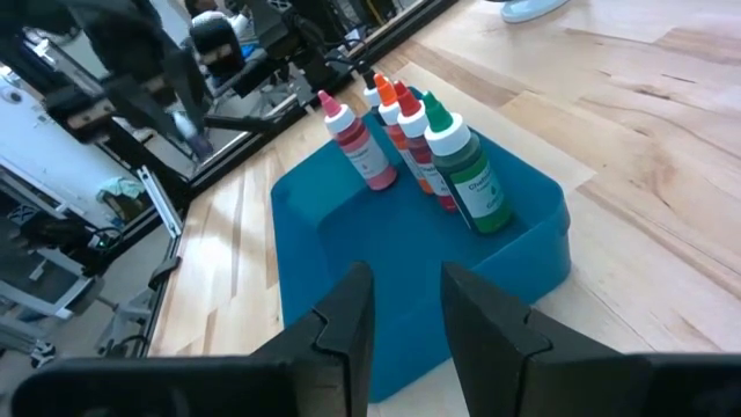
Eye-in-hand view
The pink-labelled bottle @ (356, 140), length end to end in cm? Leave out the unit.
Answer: 12
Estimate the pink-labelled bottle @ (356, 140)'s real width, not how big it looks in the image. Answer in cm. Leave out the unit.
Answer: 3
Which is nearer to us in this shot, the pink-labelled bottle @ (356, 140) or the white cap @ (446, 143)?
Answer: white cap
